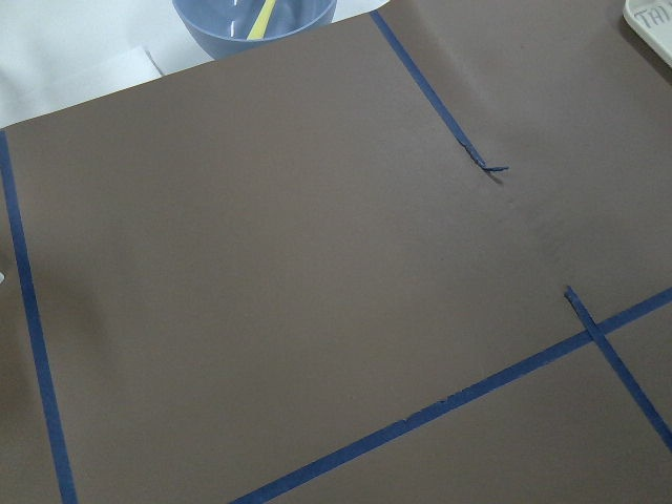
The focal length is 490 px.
The scene depth at the spot at pixel (506, 267) is 16.1 inches.
In camera coordinates, the spot at pixel (228, 288) has a depth of 15.8 inches.
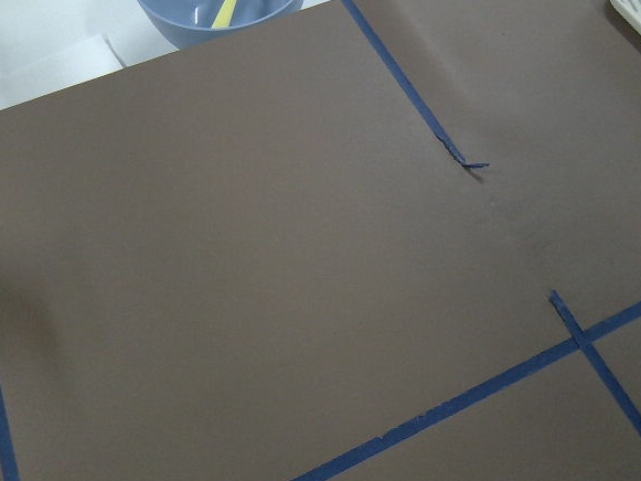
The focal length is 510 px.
The scene depth at the spot at pixel (580, 149) is 17.8 inches.
In camera coordinates, the spot at pixel (54, 1) has a depth of 26.2 inches.
